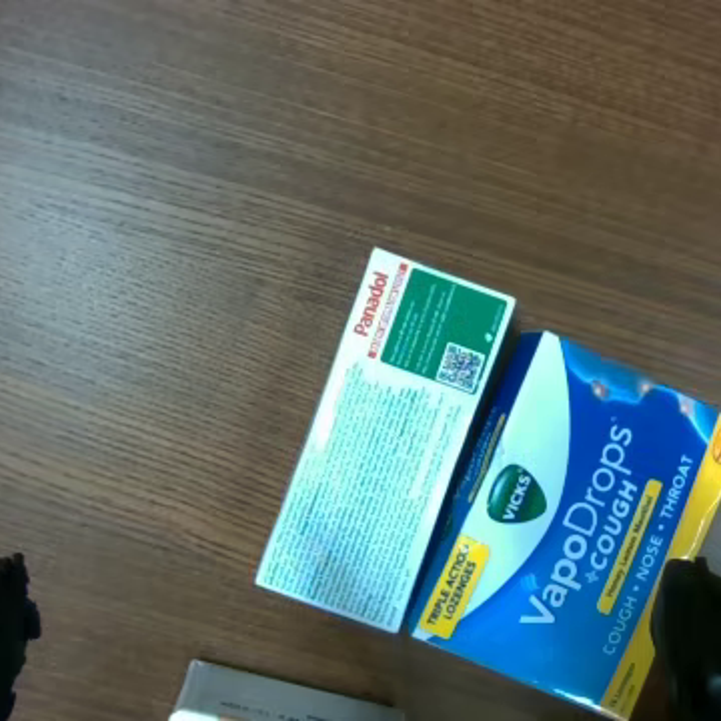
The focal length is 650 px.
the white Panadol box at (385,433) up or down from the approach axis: down
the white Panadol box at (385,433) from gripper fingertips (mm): 122
